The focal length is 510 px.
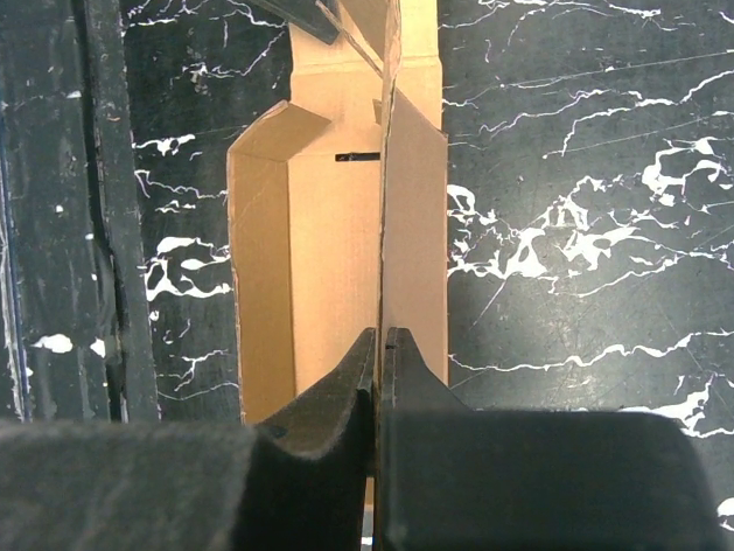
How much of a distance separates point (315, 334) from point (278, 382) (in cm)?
3.4

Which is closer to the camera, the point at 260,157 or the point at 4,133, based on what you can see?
the point at 260,157

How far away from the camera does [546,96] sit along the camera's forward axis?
0.912 feet

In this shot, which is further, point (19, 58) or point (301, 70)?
point (19, 58)

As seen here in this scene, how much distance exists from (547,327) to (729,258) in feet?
0.338

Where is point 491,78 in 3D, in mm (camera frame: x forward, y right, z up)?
(286, 72, 113)

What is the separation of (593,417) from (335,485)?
2.6cm

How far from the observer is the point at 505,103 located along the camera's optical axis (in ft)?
0.930

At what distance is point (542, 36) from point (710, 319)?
18.2cm

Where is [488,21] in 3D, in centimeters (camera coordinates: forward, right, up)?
(28.6, 7.0, 14.6)

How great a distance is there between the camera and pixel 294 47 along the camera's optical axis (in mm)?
301

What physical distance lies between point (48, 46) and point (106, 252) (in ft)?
0.482

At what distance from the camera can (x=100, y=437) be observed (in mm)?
34

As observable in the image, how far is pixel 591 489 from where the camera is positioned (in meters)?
0.029

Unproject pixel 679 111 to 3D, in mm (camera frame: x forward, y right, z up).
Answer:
(260, 170, 89)

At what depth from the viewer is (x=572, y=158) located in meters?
0.274

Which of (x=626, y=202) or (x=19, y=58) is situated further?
(x=19, y=58)

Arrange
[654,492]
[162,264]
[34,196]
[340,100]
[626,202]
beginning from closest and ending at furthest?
[654,492] → [626,202] → [340,100] → [162,264] → [34,196]

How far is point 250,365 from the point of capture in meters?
0.271

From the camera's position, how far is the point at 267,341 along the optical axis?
281 millimetres

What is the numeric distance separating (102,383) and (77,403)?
2.3cm

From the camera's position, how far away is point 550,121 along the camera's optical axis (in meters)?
0.277

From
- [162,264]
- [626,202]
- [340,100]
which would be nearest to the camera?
[626,202]
